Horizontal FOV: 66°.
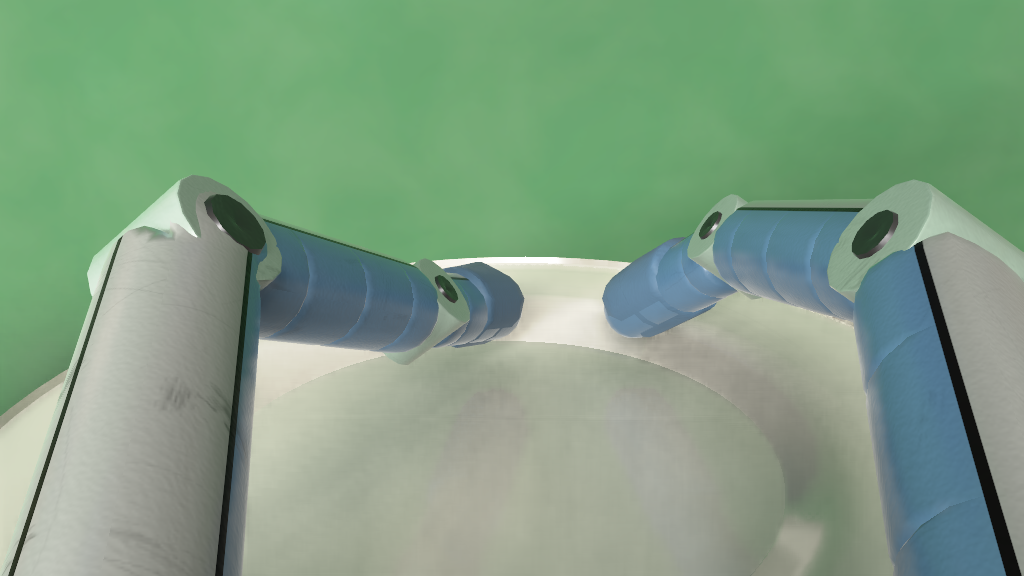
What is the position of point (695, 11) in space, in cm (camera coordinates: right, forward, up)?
(6.2, 26.9, 9.3)

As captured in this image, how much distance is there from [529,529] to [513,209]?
0.192m

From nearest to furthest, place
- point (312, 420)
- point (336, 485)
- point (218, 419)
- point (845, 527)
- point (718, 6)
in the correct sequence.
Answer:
point (218, 419) < point (845, 527) < point (336, 485) < point (312, 420) < point (718, 6)

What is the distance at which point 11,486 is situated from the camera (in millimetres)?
114

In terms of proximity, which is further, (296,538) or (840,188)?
(840,188)

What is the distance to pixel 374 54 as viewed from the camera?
27.9 cm

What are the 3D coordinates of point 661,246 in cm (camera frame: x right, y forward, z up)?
(2.7, 14.4, 0.7)

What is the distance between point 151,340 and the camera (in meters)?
0.064

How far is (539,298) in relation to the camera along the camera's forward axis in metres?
0.185

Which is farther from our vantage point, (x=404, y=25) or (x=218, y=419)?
(x=404, y=25)

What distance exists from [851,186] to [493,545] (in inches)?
8.95

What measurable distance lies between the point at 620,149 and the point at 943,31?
0.114 meters

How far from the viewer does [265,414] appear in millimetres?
150

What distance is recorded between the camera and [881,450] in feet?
0.204

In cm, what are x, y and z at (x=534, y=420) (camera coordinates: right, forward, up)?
(0.4, 14.5, -2.4)

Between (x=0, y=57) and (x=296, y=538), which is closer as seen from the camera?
(x=296, y=538)

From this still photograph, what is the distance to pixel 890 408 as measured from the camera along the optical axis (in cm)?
6.3

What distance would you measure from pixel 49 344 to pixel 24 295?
2.2cm

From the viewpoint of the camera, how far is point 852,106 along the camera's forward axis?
0.277 metres

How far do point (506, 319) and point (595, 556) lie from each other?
0.053 meters

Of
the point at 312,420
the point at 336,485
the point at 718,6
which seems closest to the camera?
the point at 336,485

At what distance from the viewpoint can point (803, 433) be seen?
0.429 feet

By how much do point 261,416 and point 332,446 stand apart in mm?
19
